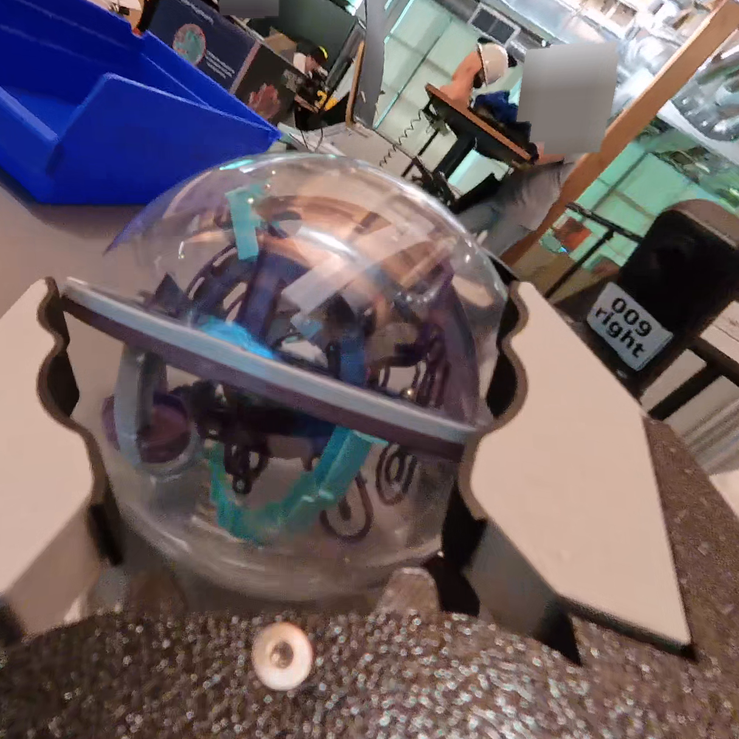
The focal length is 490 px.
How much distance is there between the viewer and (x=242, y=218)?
130 mm

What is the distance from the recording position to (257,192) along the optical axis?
13.5 cm

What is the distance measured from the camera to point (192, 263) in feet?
0.409

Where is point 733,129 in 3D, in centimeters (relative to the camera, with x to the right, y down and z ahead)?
(299.6, -208.5, 459.5)

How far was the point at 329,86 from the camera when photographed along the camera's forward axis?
3.267 metres

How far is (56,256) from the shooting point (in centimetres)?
26.4

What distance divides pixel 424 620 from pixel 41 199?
35.5cm

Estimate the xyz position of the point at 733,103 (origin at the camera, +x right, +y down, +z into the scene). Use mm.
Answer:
(2903, -2224, 4421)

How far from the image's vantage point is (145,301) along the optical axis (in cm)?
12.1

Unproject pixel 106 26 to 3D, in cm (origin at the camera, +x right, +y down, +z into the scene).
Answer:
(-27.7, -36.1, 43.9)

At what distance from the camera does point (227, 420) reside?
12.0cm

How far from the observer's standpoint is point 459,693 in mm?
53

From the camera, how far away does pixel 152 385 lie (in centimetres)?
12.0
